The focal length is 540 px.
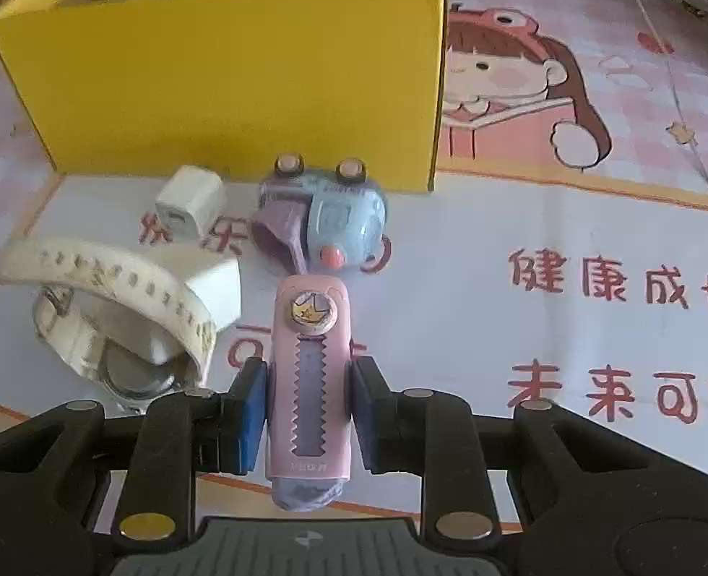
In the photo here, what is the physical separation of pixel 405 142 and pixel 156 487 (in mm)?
223

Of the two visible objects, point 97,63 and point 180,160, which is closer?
point 97,63

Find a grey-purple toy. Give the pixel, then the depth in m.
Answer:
[324,216], 0.235 m

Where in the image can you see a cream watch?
(128, 310)

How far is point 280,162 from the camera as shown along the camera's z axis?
0.245 metres

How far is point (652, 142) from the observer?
0.315 metres

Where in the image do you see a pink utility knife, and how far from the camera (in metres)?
(311,375), 0.134 metres

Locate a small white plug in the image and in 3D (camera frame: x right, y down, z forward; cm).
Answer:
(190,209), at (-8.1, -3.8, 25.6)

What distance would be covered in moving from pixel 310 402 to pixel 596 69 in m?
0.365

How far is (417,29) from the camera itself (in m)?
0.207

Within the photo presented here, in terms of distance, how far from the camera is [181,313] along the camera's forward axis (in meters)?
0.180

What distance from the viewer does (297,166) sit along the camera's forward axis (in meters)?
0.242

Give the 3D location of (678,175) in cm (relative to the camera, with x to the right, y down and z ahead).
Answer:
(21.0, -6.6, 29.6)

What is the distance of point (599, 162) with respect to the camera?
0.303 m

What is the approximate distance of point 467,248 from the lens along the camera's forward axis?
26.8 cm

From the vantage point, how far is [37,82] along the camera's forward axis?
0.246 m

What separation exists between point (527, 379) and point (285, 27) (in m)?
0.185

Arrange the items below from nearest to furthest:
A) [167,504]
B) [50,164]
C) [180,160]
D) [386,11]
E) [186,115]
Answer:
[167,504] → [386,11] → [186,115] → [180,160] → [50,164]

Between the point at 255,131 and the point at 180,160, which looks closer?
the point at 255,131

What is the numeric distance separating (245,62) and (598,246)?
0.661 ft

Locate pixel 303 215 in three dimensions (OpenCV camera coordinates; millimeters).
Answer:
(-23, -32, 238)
